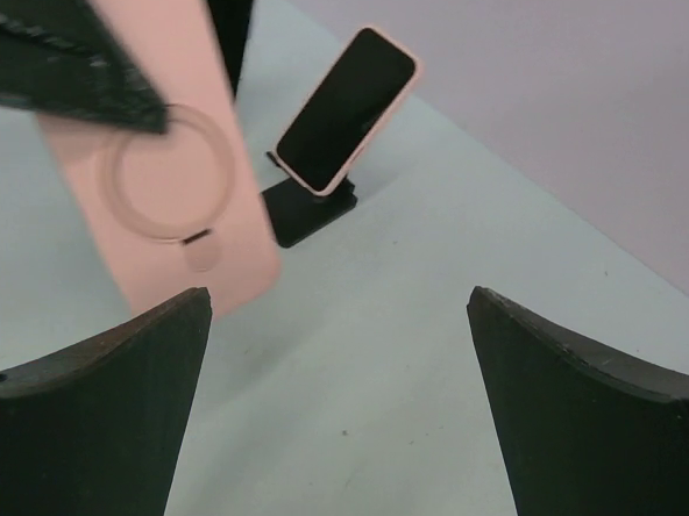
Prompt: Relative to my fingertips, how far to the side is the black stand @ x=298, y=213?
Response: left: 1.8 inches

Prompt: Project the fingertip-to-phone @ x=374, y=73 vector onto the approach axis: how long is it?
Response: 11.5 inches

Prompt: How far to the side of the end effector does the phone @ x=374, y=73 lie?
Response: right: 1.2 inches

Prompt: how far do the fingers have to go forward to get to the black stand @ x=298, y=213
Response: 10.0 inches

